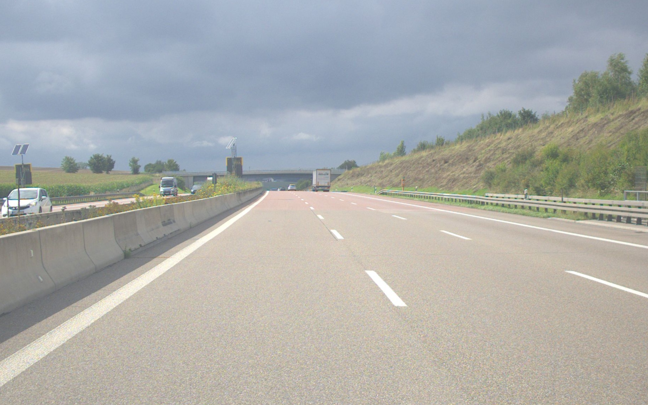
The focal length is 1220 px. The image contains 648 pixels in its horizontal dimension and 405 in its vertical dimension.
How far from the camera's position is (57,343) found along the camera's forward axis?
37.2 ft

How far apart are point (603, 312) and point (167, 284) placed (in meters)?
6.47

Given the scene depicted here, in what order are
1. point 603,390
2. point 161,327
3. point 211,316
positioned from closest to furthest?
point 603,390
point 161,327
point 211,316

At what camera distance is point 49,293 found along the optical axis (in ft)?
50.8

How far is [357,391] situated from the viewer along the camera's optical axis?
8933mm

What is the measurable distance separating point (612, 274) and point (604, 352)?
32.7ft

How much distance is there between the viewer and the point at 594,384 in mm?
9443

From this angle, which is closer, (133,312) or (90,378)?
(90,378)

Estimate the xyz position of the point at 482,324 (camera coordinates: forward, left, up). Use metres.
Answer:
(13.34, -1.73, -1.33)

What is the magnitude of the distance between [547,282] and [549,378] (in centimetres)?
948

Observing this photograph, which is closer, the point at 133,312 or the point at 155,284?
the point at 133,312

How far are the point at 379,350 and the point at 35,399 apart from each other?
371 centimetres

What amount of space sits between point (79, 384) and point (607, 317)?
7.30 metres

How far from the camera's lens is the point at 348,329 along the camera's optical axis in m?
12.7

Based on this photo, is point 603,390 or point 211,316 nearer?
point 603,390

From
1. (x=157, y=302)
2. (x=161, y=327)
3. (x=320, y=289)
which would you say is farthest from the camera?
(x=320, y=289)

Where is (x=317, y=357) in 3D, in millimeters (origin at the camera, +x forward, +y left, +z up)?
(10637, 56, -1347)

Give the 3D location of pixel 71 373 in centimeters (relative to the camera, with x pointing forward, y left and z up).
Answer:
(958, 198, -134)

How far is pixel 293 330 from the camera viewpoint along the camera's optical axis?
12.6 metres

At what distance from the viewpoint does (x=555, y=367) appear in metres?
10.3

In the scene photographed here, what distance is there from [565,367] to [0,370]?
4.64m

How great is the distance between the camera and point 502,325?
13.3 meters

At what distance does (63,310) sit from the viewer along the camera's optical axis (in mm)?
14161
